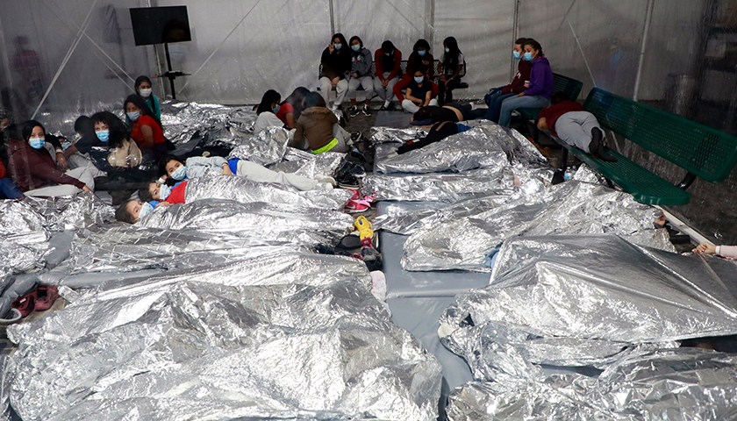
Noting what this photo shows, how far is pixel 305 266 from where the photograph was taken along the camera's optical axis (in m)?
2.18

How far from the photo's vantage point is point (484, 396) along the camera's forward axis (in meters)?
1.47

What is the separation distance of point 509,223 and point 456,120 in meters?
2.43

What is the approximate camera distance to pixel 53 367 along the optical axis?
155 centimetres

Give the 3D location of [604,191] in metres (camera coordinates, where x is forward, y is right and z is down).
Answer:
(2.41, 1.08, -0.09)

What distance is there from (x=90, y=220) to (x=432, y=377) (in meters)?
2.45

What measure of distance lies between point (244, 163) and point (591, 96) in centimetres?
293

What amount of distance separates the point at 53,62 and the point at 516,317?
13.1ft

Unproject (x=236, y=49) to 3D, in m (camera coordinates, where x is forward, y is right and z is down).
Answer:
(6.87, -1.73, -2.11)

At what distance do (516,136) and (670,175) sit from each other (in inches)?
42.3

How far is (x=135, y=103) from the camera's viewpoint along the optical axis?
4309 millimetres

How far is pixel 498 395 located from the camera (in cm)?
146

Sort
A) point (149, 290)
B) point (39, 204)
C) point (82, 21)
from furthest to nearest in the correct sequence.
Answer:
1. point (82, 21)
2. point (39, 204)
3. point (149, 290)

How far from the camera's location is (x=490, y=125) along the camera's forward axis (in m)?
4.07

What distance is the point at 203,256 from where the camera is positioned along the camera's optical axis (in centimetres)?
242

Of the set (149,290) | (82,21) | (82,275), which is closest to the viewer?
(149,290)

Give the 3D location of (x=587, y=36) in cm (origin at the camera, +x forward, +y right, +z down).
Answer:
(512, 214, -170)

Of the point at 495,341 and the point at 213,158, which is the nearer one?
the point at 495,341

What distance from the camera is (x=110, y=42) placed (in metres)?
4.92

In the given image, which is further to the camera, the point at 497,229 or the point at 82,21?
the point at 82,21

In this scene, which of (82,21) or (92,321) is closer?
(92,321)

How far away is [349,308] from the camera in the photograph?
1821 mm

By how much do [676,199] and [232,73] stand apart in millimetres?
5743
